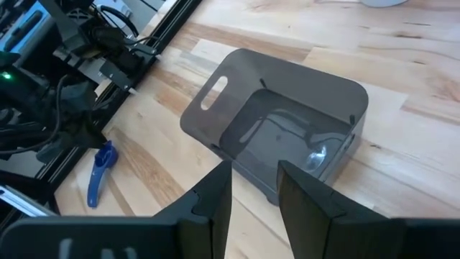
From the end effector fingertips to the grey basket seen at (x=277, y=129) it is 0.231 metres.
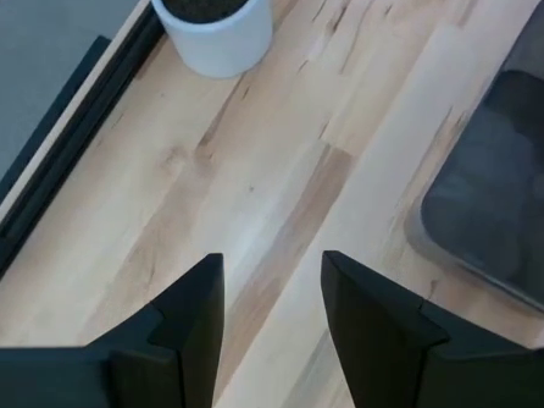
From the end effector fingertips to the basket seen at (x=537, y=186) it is 0.304 metres.
